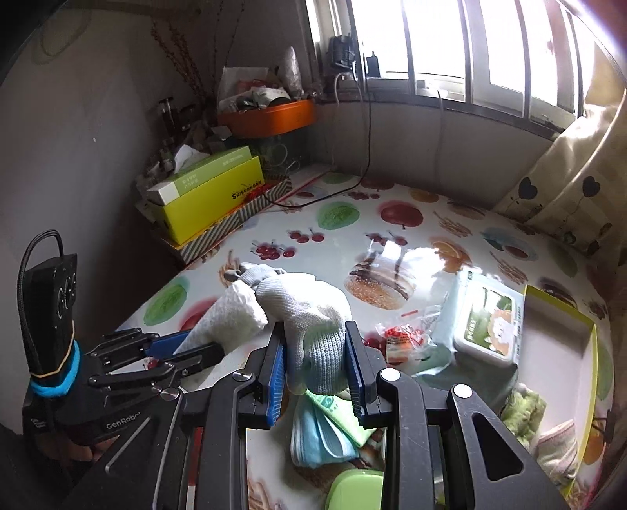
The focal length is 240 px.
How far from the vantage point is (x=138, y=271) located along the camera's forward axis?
3.142ft

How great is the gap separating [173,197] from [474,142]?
0.659 meters

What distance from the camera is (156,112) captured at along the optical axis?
2.353 feet

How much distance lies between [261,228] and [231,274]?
17.1 centimetres

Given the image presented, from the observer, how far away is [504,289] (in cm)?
20.2

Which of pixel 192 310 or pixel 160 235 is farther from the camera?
pixel 160 235

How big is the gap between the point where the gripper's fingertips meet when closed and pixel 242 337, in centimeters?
7.5

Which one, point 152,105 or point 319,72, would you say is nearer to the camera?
point 319,72

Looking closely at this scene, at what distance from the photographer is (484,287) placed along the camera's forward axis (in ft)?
0.682

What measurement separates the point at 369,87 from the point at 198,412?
0.689 metres

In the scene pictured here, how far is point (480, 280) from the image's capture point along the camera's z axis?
0.218 m

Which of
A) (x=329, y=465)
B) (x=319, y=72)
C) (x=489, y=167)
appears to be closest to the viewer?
(x=329, y=465)

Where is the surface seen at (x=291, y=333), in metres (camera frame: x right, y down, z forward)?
(-0.010, 0.029, 0.103)

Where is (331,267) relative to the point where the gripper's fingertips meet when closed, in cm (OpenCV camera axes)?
(2.6, -3.5, 22.2)

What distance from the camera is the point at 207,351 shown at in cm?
16.4

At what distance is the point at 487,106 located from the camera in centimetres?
33.1

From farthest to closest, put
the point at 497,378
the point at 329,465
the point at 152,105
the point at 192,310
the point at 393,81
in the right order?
the point at 152,105 > the point at 393,81 > the point at 192,310 > the point at 329,465 > the point at 497,378

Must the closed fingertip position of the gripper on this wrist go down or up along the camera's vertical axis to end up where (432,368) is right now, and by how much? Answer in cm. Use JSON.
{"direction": "down", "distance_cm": 5.2}

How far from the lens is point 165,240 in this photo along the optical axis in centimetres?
46.9

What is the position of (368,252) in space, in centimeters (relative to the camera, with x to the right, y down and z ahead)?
(8.5, -2.2, 36.7)

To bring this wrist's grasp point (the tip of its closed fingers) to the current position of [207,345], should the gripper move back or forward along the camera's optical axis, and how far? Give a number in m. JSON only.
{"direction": "forward", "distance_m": 0.038}

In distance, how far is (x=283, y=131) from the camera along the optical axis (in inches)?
21.43

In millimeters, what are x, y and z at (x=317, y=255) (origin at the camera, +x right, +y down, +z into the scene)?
(6, -17, 376)

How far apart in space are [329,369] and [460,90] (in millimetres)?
610

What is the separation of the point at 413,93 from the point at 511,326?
1.767 ft

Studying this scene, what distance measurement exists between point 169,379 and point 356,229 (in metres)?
0.365

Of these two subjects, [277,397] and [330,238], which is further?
[330,238]
